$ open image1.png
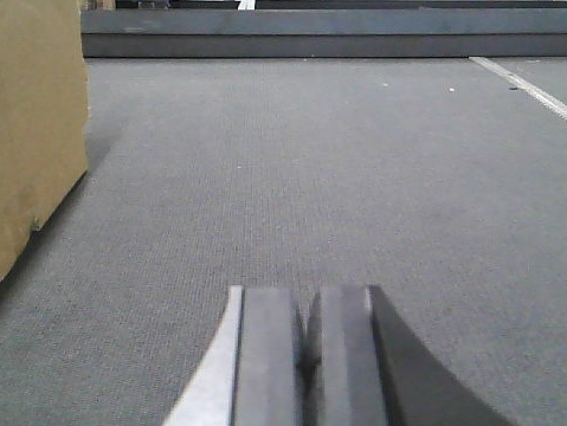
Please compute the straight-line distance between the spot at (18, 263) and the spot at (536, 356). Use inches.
13.4 inches
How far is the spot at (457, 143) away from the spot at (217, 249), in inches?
12.6 inches
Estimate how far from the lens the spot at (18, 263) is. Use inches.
16.5 inches
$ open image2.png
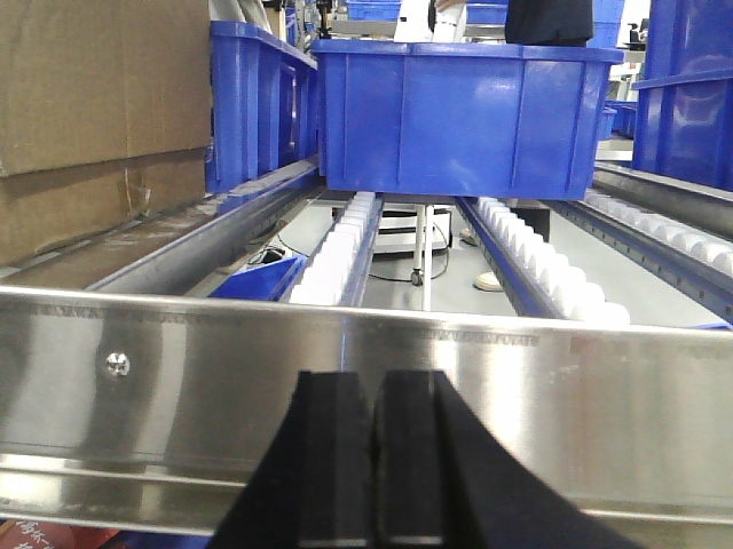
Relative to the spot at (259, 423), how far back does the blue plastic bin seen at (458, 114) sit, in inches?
17.3 inches
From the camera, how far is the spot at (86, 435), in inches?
8.2 inches
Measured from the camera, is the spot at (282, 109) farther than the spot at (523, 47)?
Yes
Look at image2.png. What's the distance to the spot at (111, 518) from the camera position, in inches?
9.5 inches
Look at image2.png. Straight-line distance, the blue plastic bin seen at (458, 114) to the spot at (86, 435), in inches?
21.7 inches
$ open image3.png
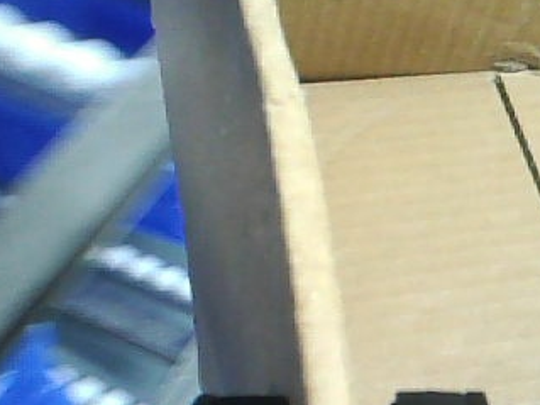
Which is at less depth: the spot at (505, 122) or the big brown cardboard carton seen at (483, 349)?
The big brown cardboard carton seen at (483, 349)
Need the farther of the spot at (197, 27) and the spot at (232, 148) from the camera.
The spot at (197, 27)
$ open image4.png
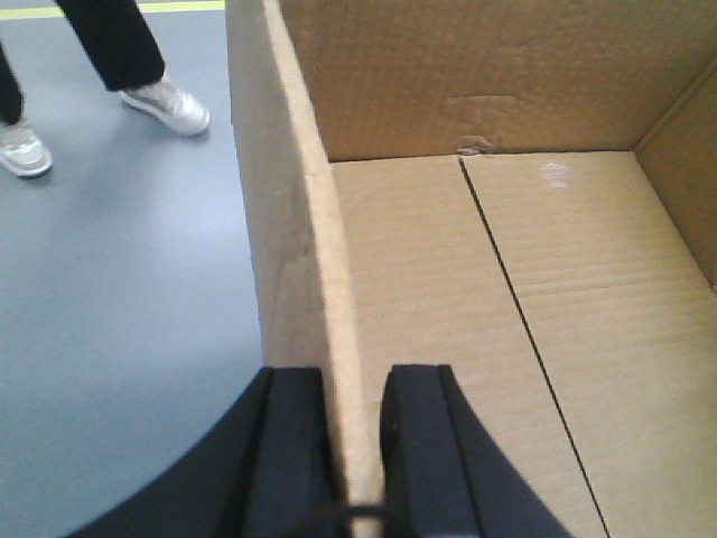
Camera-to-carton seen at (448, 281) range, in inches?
13.1 inches
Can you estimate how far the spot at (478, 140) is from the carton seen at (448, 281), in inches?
3.9 inches
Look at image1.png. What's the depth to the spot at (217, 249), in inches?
17.1 inches
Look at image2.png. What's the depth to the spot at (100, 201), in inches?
15.3 inches
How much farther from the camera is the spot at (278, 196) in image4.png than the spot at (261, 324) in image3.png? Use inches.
1.5 inches
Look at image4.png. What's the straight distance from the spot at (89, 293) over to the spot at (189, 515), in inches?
43.0 inches
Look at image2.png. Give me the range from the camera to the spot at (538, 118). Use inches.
26.0 inches
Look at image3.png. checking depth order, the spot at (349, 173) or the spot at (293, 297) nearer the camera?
The spot at (293, 297)
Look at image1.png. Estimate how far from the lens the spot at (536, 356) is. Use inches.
13.1 inches
